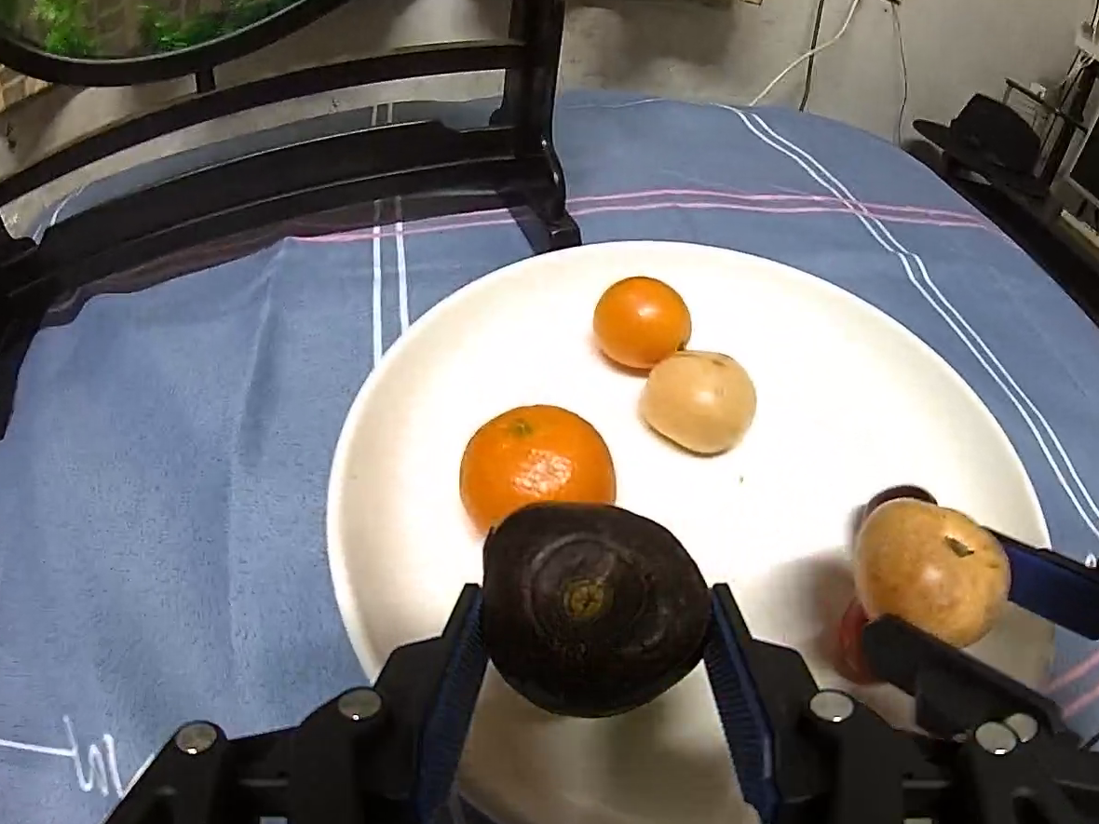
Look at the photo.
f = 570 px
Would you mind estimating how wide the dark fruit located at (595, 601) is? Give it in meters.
About 0.045 meters

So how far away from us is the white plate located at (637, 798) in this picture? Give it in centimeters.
About 12.9 centimeters

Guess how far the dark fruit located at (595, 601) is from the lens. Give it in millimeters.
About 105 millimeters

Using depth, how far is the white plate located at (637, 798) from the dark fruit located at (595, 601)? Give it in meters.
About 0.068 meters

